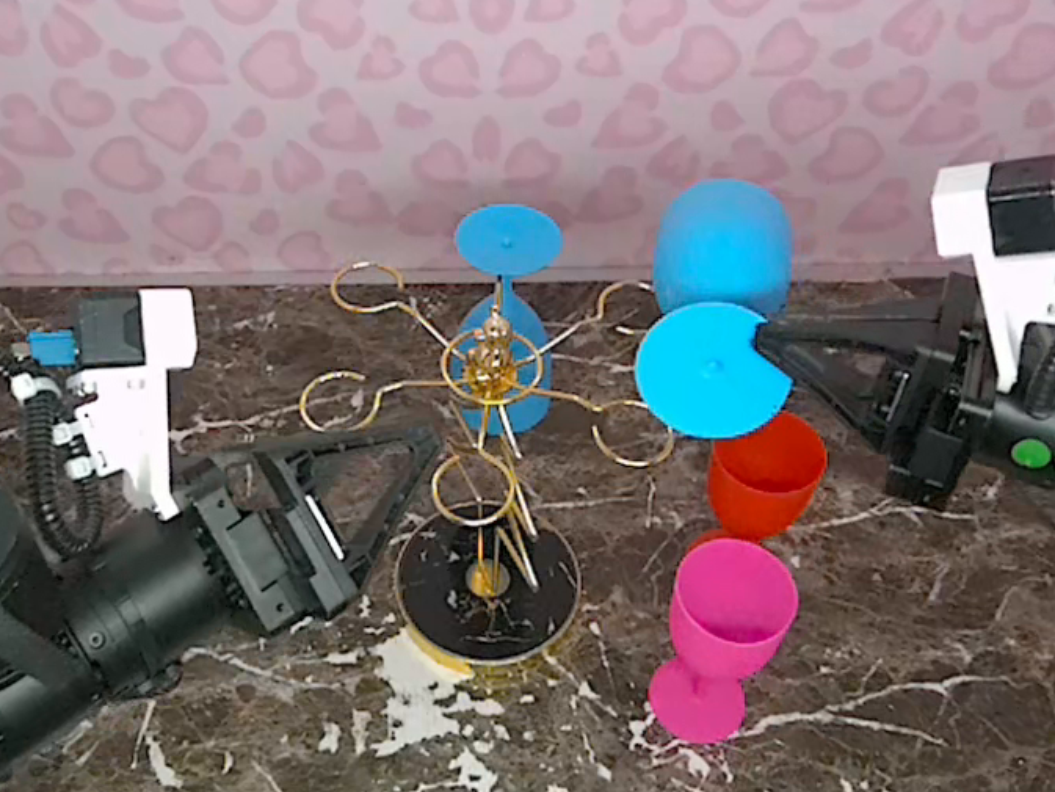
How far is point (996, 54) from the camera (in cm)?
106.9
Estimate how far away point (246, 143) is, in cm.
113.6
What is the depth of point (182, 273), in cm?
126.0
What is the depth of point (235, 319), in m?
1.204
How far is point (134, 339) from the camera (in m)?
0.458
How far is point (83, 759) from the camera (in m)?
0.904
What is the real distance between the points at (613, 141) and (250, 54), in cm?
35.5
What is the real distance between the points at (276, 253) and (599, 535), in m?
0.463
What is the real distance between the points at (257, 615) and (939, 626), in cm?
74.3
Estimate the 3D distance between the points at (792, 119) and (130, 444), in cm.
86.3
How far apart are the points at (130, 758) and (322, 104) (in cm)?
60.3
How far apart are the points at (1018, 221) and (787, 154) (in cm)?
71.6
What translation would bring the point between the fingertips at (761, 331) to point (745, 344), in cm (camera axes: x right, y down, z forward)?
-0.7, 0.6, 0.3
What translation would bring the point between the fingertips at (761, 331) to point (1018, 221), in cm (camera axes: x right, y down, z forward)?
7.7, -4.0, -9.1
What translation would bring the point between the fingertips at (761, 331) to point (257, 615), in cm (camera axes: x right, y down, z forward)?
-22.2, 11.0, -12.8
